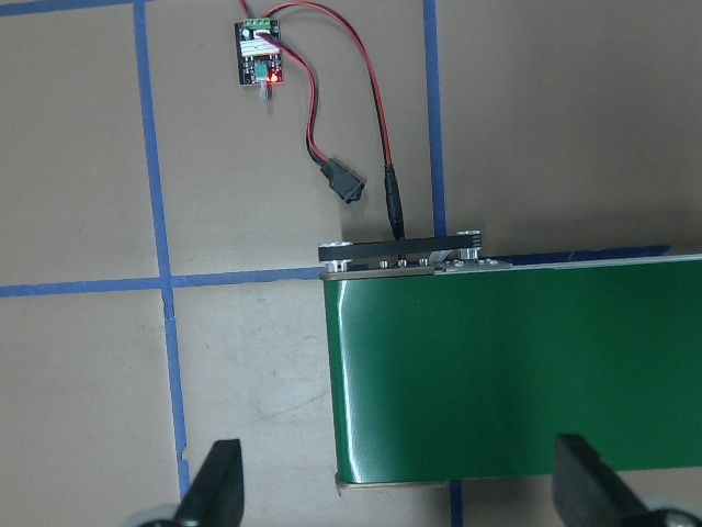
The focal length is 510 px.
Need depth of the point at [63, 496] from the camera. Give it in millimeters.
460 mm
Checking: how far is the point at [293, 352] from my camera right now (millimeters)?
439 mm
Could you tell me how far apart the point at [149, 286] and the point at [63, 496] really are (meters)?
0.212 m
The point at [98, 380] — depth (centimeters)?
44.9 cm
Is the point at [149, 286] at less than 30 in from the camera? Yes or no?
yes
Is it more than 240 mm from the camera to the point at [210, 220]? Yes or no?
yes
